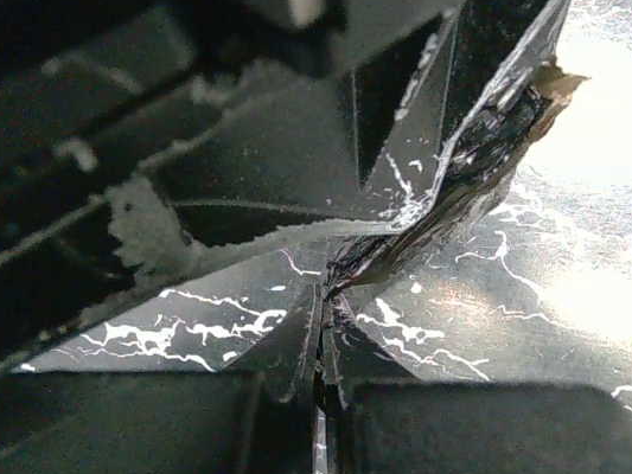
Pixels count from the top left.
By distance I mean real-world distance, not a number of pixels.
The straight-line distance between the spot at pixel 530,232 and the spot at pixel 594,12 is 12.6 cm.
The depth at the spot at pixel 607,212 is 26.1 cm.
Seen from the camera, the spot at pixel 594,12 lies at a depth of 24.5 cm.
The spot at pixel 409,352 and the spot at pixel 529,216 are 11.7 cm apart.
The spot at pixel 409,352 sits 31.0 cm from the camera.
Weighing the spot at pixel 529,216 against the spot at pixel 305,281 for camera distance, the nearer is the spot at pixel 529,216.
The depth of the spot at pixel 530,232 is 27.5 cm.
